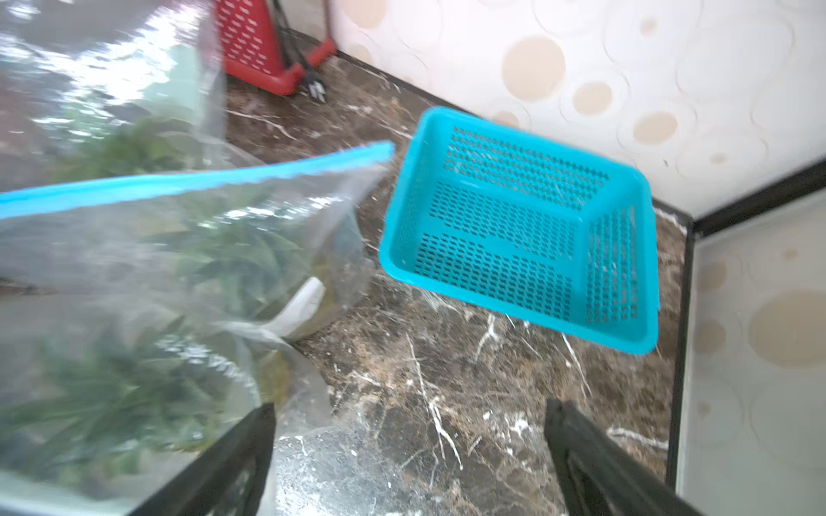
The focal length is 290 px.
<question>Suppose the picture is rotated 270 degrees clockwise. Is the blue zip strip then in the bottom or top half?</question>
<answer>Bottom</answer>
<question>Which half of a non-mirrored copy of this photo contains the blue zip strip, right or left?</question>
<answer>Left</answer>
